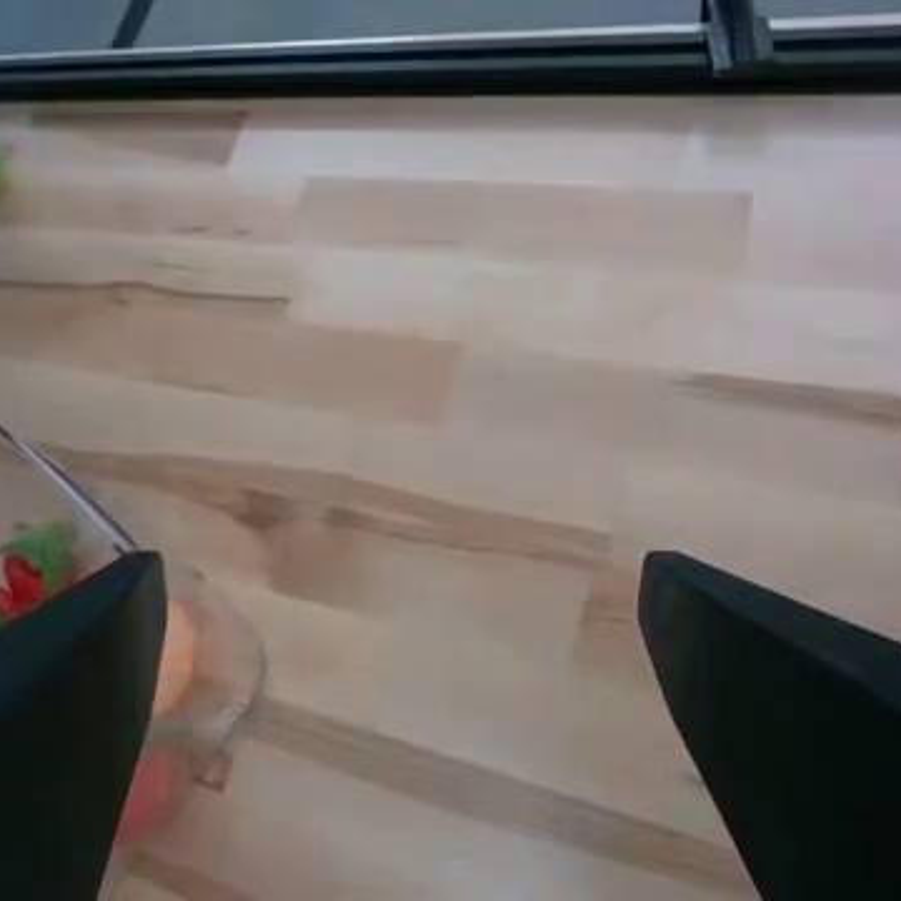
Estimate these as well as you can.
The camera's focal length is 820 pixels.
The red strawberry seen at column 21, row 586: still ahead of the fingertips after they advance 4.3 inches in the direction they face?
Yes
Is the tool tip left of the red strawberry seen at column 21, row 586?
No
